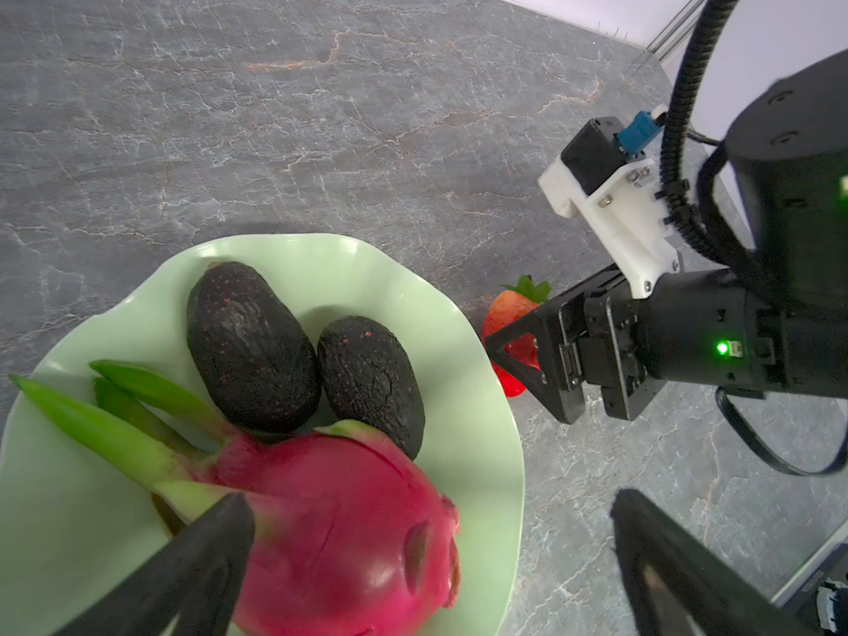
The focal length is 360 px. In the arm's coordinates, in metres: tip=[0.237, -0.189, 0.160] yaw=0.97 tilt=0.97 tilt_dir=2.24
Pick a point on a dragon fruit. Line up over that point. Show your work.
Dragon fruit: pixel (348, 521)
Going straight down, the gripper lands at: (361, 509)
Error right in the image ≈ -0.004 m
Error up in the image ≈ -0.004 m
Image right, in the arm's axes = (cos(yaw), sin(yaw)) = (cos(0.97), sin(0.97)) = (0.565, 0.825)
Image up, in the arm's axes = (-sin(yaw), cos(yaw)) = (-0.825, 0.565)
Move = error right * image right + error up * image up = -0.004 * (0.565, 0.825) + (-0.004) * (-0.825, 0.565) = (0.001, -0.006) m
Goal = tip + move = (0.237, -0.189) + (0.001, -0.006) = (0.238, -0.195) m
Length of the move = sqrt(0.001^2 + (-0.006)^2) = 0.006 m
Lined up to begin with (within 0.02 m)? 0.006 < 0.02, so yes
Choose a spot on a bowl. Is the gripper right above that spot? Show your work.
Bowl: pixel (58, 465)
Going straight down, the gripper lands at: (361, 509)
Error right in the image ≈ -0.109 m
Error up in the image ≈ 0.015 m
Image right, in the arm's axes = (cos(yaw), sin(yaw)) = (cos(0.97), sin(0.97)) = (0.565, 0.825)
Image up, in the arm's axes = (-sin(yaw), cos(yaw)) = (-0.825, 0.565)
Move = error right * image right + error up * image up = -0.109 * (0.565, 0.825) + 0.015 * (-0.825, 0.565) = (-0.074, -0.081) m
Goal = tip + move = (0.237, -0.189) + (-0.074, -0.081) = (0.163, -0.270) m
Length of the move = sqrt((-0.074)^2 + (-0.081)^2) = 0.110 m
Lined up (within 0.02 m)? 0.110 >= 0.02, so no
